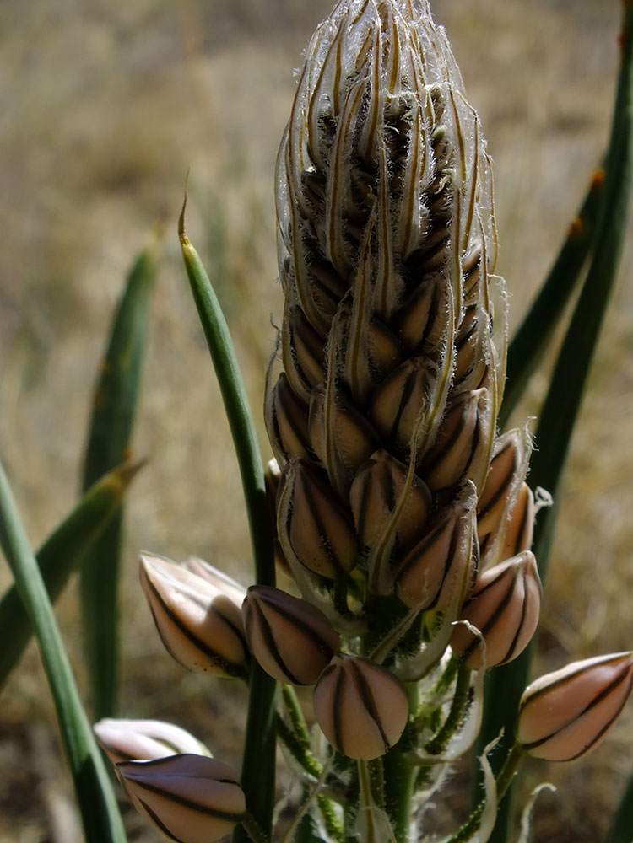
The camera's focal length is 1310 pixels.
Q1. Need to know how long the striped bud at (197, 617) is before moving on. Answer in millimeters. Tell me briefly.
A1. 16 millimetres, roughly.

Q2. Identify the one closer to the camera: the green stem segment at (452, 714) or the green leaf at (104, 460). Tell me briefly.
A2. Going with the green stem segment.

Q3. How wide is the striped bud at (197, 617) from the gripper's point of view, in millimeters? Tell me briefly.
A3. About 10 millimetres.

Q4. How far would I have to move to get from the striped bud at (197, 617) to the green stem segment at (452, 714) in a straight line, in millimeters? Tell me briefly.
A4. ~27 millimetres

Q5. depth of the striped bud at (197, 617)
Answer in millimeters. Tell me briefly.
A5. Maybe 132 millimetres.

